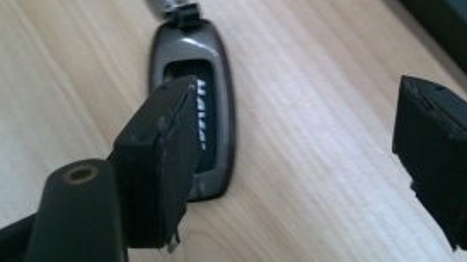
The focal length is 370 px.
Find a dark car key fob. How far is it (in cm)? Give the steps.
Position in the image: (186, 50)
Edge pixels: (149, 80), (226, 68)
Span in the image = sqrt((226 - 149)^2 + (80 - 68)^2) = 78 px
Actual span ≈ 3.7 cm
Depth = focal length * actual span / span in the image = 370 * 3.7 / 78 = 17.6 cm
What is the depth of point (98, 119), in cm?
18.7
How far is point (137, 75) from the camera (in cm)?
19.5
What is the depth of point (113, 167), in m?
0.068
